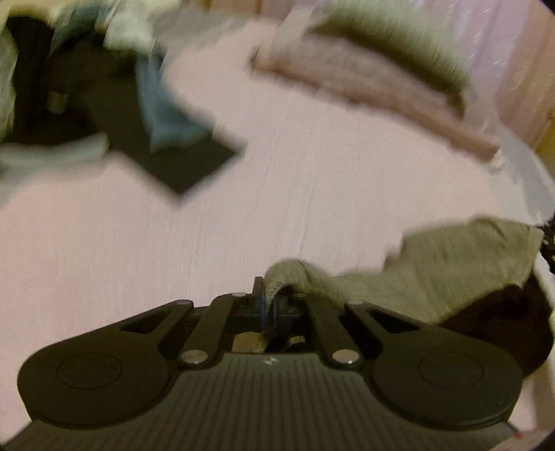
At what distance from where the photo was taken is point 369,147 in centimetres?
41.0

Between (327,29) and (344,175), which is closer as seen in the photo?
(344,175)

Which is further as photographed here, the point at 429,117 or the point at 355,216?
the point at 429,117

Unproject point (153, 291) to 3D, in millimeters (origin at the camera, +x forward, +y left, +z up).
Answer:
(212, 114, -55)

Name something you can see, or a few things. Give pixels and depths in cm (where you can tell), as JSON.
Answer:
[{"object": "olive-grey knitted garment", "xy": [451, 263]}, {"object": "pink bed sheet", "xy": [207, 226], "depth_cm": 26.4}]

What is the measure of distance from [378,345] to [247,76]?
0.595 m

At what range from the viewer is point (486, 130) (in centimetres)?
44.7

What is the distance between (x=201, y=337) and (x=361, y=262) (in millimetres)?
227

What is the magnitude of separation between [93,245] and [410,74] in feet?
2.200

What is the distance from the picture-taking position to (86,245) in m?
0.221

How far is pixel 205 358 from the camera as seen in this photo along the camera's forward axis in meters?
0.061

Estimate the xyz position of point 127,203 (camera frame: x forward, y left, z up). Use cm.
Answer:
(26.2, 17.5, 3.2)

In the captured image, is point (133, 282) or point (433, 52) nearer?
point (133, 282)

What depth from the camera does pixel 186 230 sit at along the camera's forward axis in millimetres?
256

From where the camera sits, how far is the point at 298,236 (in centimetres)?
27.6

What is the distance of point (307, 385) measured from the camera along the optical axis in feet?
0.175

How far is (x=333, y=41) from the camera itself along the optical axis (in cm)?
45.8

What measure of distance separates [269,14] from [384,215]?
1478 millimetres
